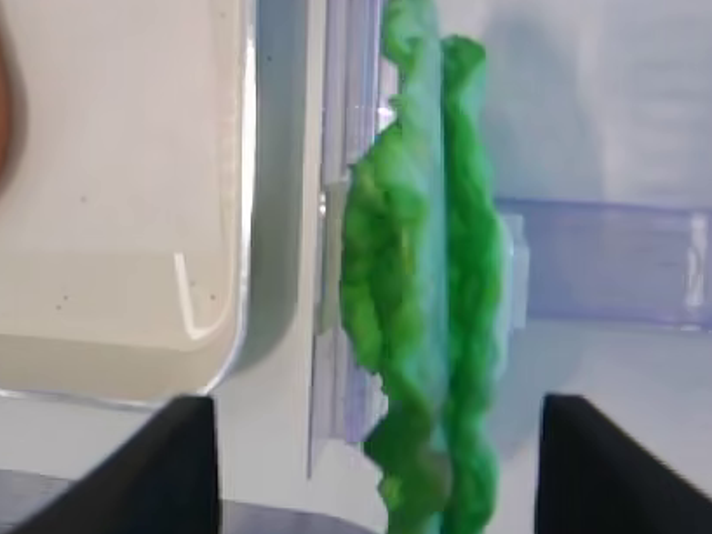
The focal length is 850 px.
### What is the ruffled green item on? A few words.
A clear plastic rack

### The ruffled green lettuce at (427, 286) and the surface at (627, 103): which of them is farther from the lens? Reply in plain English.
The surface at (627, 103) is more distant.

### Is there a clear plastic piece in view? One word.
Yes

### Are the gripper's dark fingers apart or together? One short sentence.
The gripper's fingers are apart.

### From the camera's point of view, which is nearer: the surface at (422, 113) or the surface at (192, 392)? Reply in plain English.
The surface at (422, 113) sits closer.

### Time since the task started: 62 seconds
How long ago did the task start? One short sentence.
The task started 62 seconds ago.

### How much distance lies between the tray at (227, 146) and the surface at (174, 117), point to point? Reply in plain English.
About 1.8 cm.

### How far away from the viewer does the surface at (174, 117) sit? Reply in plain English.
25.2 cm from the camera.

